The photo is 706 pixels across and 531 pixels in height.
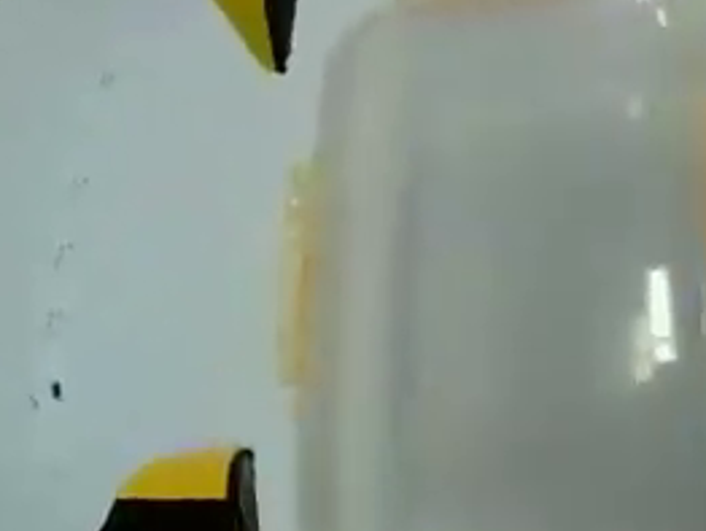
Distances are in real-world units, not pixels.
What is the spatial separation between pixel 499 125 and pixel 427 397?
0.106 m

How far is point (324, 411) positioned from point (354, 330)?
0.111ft

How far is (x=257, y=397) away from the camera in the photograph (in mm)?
235

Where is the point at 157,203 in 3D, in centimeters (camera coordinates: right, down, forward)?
(-10.7, -2.9, 29.8)

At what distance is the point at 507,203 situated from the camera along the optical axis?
0.661ft

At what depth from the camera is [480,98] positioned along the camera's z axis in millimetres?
218

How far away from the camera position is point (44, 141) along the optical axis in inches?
15.57

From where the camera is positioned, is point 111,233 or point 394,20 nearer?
point 394,20

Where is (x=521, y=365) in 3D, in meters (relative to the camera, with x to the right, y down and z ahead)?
(0.055, 0.034, 0.185)

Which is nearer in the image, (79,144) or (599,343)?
(599,343)

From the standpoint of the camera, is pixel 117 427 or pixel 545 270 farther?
pixel 117 427

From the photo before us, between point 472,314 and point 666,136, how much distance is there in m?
0.095

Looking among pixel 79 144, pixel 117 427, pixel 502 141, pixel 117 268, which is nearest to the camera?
pixel 502 141

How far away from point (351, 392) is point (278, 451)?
0.139 ft

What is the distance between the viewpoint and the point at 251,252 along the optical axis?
25.5cm

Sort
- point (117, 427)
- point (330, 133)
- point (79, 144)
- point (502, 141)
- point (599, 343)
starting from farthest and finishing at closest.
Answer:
point (79, 144)
point (117, 427)
point (330, 133)
point (502, 141)
point (599, 343)

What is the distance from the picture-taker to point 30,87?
1.465ft

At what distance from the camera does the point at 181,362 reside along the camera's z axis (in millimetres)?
261

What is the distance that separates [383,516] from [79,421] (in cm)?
19.3

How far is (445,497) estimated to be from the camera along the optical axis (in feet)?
0.613

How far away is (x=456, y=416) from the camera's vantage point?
19.2 cm

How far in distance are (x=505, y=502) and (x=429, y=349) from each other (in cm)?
6.0

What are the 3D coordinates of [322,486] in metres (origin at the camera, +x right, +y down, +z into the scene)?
(-0.016, 0.085, 0.211)
